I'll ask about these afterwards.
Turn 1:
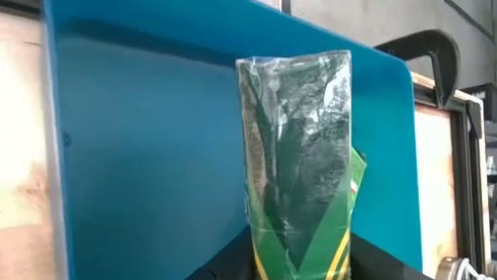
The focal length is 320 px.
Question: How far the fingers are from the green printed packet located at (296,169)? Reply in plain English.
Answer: I estimate 4.5 cm.

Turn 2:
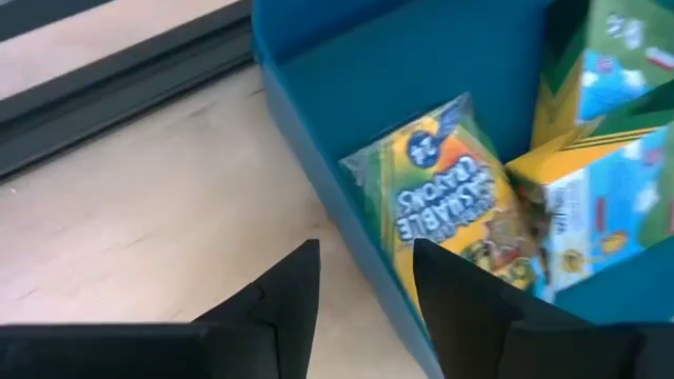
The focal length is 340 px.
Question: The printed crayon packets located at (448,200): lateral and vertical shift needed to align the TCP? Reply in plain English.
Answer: Jog 3.6 cm to the right and 0.2 cm up.

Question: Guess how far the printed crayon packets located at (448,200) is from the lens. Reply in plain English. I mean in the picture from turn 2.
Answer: 14.6 cm, roughly.

